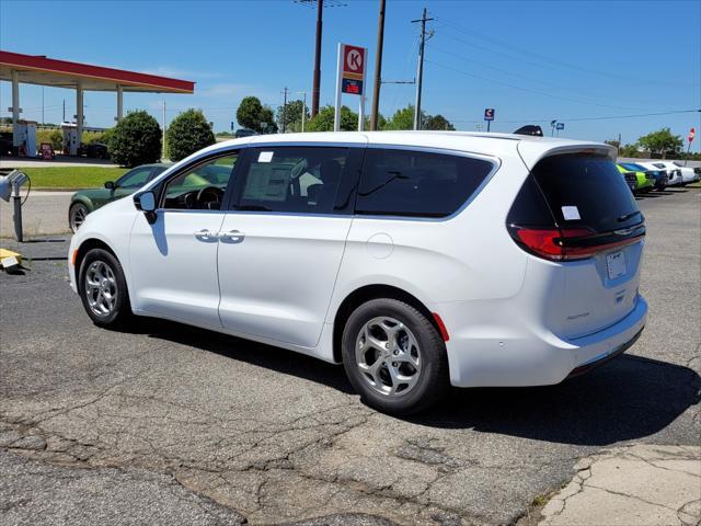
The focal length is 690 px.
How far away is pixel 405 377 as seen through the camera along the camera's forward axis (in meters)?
4.32

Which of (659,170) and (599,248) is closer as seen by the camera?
(599,248)

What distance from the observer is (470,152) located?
13.7 ft

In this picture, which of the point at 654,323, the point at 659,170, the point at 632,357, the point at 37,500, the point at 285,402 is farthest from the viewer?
the point at 659,170

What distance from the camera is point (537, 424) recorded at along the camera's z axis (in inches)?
171

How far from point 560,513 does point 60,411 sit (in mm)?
3023

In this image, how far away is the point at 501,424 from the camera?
4344 millimetres

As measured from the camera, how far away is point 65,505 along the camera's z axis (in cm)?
319

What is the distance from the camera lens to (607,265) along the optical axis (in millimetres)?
4184

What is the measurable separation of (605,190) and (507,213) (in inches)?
34.9

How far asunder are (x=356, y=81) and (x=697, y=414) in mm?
18479

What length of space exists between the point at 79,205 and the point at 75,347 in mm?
8004

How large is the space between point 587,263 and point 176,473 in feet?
8.41

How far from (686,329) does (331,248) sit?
423 centimetres

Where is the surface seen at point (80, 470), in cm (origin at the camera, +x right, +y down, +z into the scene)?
(-139, 107, 354)

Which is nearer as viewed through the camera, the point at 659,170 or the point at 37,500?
the point at 37,500

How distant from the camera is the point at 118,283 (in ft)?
19.6

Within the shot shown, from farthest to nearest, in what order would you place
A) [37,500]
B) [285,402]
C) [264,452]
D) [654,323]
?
1. [654,323]
2. [285,402]
3. [264,452]
4. [37,500]

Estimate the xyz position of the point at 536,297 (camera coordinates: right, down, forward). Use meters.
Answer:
(1.03, 0.19, 3.82)

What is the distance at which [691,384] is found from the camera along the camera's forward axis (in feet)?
17.0

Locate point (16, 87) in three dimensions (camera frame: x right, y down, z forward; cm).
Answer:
(-1981, -1044, 4078)

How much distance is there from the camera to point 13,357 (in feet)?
17.5

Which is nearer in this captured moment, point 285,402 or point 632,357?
point 285,402
